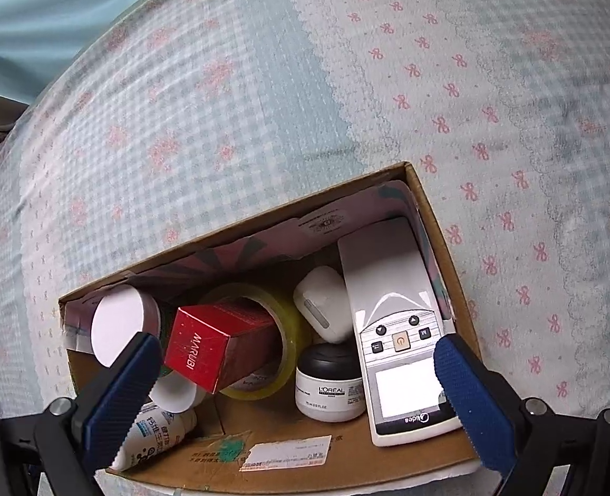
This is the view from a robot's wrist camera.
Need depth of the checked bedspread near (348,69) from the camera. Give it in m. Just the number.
0.272
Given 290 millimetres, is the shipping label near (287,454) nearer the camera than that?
Yep.
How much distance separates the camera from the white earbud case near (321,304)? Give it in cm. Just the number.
23.8
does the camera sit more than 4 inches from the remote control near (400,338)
Yep.
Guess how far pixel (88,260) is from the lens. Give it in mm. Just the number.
358
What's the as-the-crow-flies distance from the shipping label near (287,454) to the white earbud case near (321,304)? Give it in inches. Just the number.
4.6
